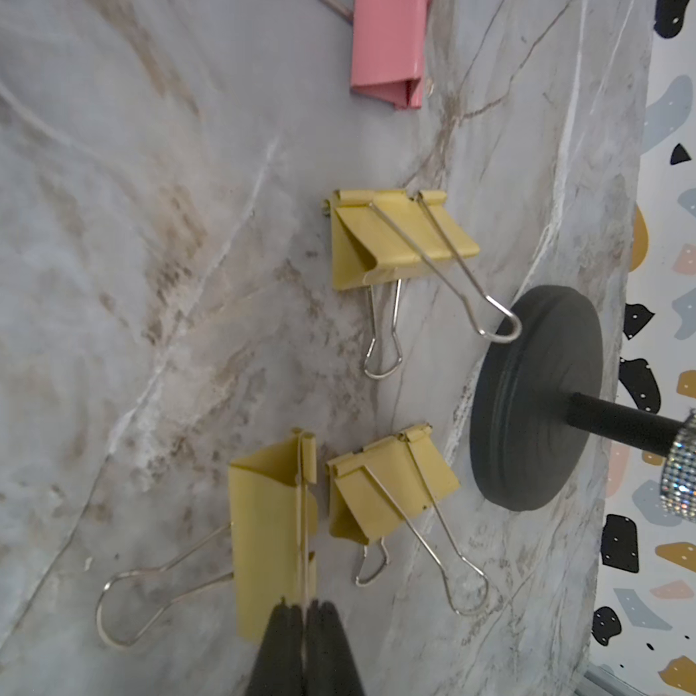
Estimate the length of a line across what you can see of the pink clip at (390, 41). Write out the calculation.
Real span ~ 2.0 cm
Edge pixels: (353, 39), (423, 44)
Span in pixels = sqrt((423 - 353)**2 + (44 - 39)**2) = 70 px
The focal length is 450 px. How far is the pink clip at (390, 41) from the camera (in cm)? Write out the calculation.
Depth = focal length * real span / span in pixels = 450 * 2.0 / 70 = 12.9 cm
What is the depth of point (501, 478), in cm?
21.2
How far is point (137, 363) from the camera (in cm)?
10.8
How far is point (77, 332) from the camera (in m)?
0.098
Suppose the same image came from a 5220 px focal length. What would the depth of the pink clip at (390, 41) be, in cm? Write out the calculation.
Depth = focal length * real span / span in pixels = 5220 * 2.0 / 70 = 149.1 cm
